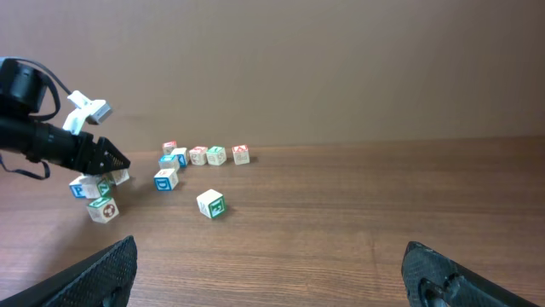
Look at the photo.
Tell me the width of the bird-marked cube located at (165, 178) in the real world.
about 4.0 centimetres
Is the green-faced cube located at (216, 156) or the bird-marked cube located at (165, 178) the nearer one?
the bird-marked cube
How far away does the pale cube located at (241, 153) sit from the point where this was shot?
about 57.5 centimetres
